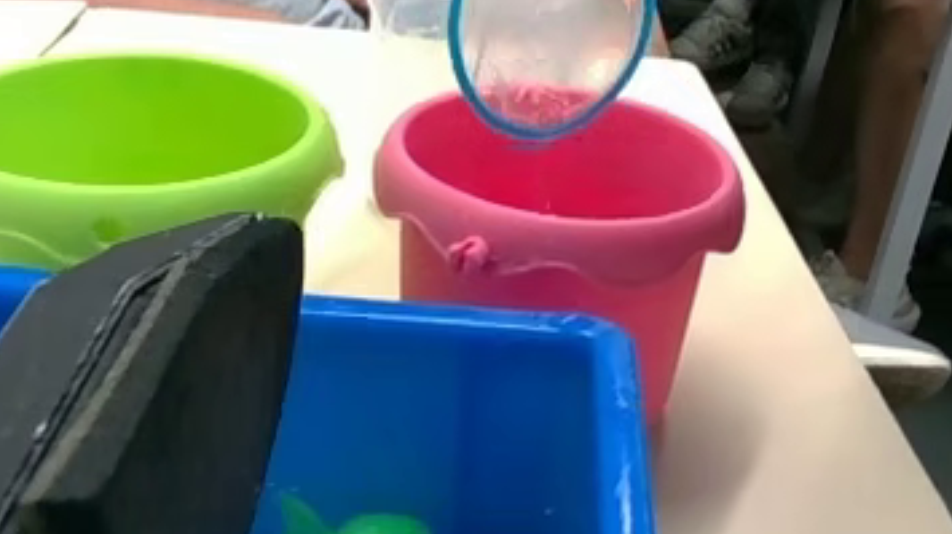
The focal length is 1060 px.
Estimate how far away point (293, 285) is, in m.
0.09
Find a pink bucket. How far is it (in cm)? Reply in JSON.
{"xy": [575, 240], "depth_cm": 29.6}
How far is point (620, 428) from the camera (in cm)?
23.1
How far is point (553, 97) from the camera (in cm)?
34.8
